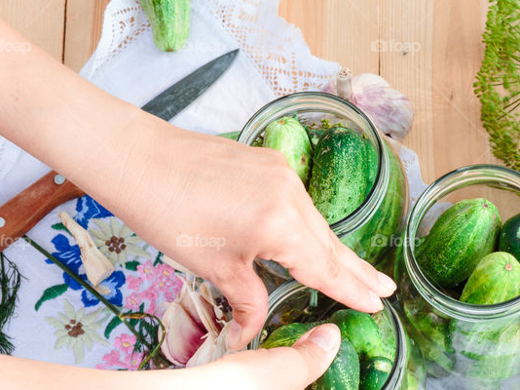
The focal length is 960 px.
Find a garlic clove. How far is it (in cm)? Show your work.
Position in the image: (88, 252)
Edge pixels: (63, 212), (104, 279)
Apparent size = sqrt((104 - 63)^2 + (279 - 212)^2) = 79 px
True size: about 4.8 cm
Depth = focal length * true size / apparent size = 960 * 4.8 / 79 = 58.3 cm
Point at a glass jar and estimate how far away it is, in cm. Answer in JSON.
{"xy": [486, 331], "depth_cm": 49.0}
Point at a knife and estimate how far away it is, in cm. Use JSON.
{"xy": [45, 196], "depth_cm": 59.1}
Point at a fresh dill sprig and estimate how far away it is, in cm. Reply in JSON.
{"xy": [517, 74], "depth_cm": 61.5}
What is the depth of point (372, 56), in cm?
62.8
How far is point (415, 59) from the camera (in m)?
0.626
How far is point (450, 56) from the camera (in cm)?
62.7
